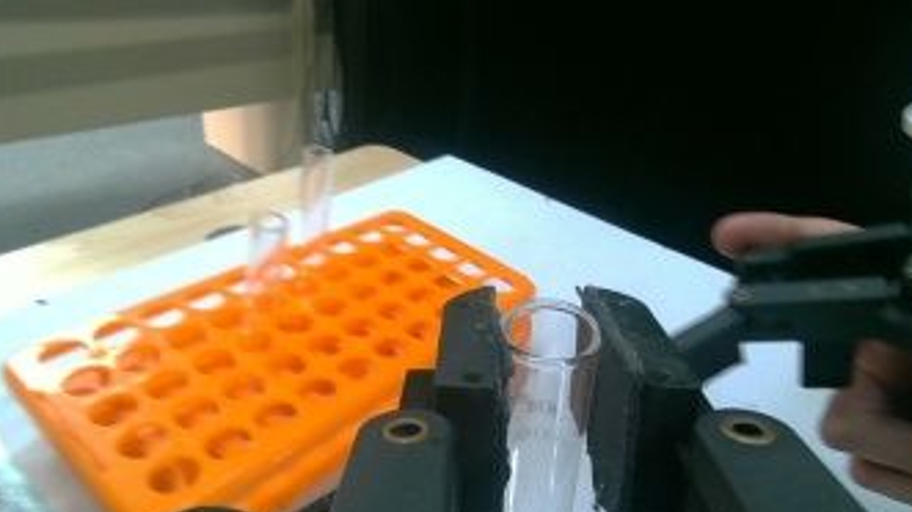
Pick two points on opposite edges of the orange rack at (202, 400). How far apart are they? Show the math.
Physical size: about 24.0 cm
Edge pixels: (69, 463), (533, 287)
Size in pixels = sqrt((533 - 69)^2 + (463 - 287)^2) = 496 px
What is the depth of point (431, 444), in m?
0.072
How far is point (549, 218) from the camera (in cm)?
54.5
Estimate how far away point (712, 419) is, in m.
0.076
